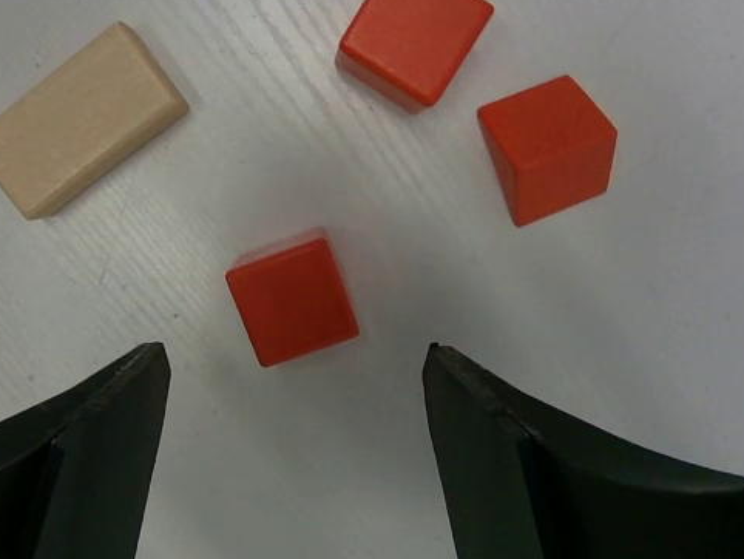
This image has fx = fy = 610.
How far should I advance the hand so its fingertips are level with the red cube located at 286,286? 0.024 m
